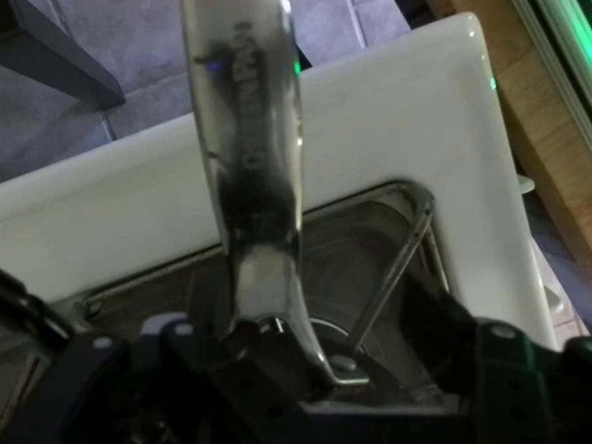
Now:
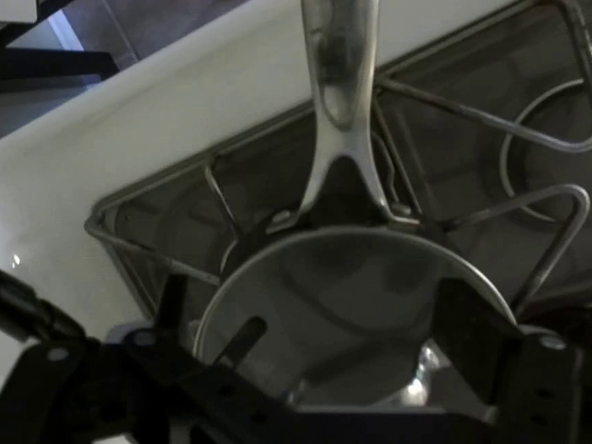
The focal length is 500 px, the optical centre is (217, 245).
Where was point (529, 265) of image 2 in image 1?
out of view
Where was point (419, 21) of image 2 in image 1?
[123, 251]
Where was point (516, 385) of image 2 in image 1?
on the gripper
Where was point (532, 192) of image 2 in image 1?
hidden
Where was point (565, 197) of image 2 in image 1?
hidden
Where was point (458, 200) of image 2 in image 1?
hidden
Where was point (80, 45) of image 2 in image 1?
out of view
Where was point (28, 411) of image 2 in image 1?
on the gripper
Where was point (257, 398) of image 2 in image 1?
on the gripper
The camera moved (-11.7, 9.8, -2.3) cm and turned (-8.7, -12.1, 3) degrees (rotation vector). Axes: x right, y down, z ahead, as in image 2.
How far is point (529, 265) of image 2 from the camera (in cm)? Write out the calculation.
Same point in image 1: out of view, so can't triangulate
Depth by eye ≈ 36.1 cm
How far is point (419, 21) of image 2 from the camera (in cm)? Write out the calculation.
Same point in image 1: (123, 251)
Lens distortion: small
With the camera's turn undone = (123, 251) rotated by (8.7, 12.1, -3) degrees = (228, 177)
Parallax in x = 228 − 419 = -191 px
Pixels from centre = 228 − 217 = 11 px
Depth = (focal length × move right − pixels from centre × move ahead) ÷ parallax = (500 × (-11.7) − 11 × (-2.3)) ÷ (-191) = (-5850 − (-25.3)) ÷ (-191) = -5824.7 ÷ (-191) = 30.5 cm
